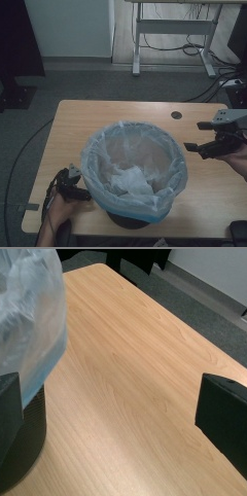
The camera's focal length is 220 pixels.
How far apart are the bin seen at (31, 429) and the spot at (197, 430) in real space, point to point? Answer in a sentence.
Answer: The estimated distance from the spot at (197, 430) to the bin seen at (31, 429) is 27.0 centimetres.
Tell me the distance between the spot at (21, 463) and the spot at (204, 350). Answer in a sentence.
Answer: The estimated distance from the spot at (204, 350) to the spot at (21, 463) is 42.6 centimetres.
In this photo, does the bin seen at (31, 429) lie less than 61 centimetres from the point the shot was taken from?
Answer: yes
